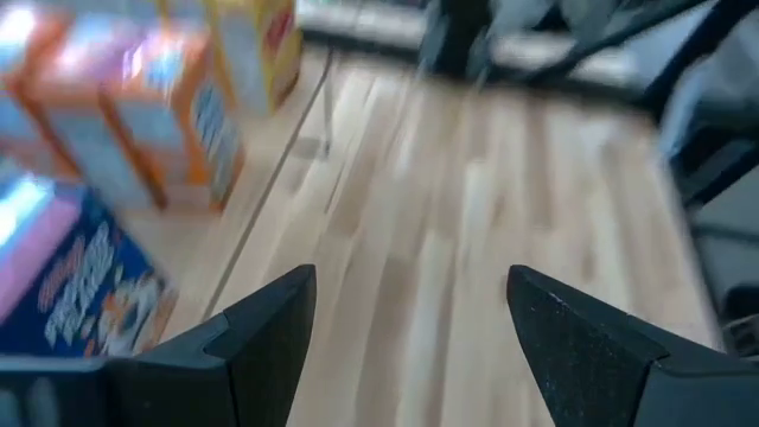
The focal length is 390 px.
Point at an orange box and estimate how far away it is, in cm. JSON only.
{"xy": [164, 96], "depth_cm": 22.3}
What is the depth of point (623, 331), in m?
0.067
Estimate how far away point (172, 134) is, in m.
0.246
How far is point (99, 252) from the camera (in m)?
0.188
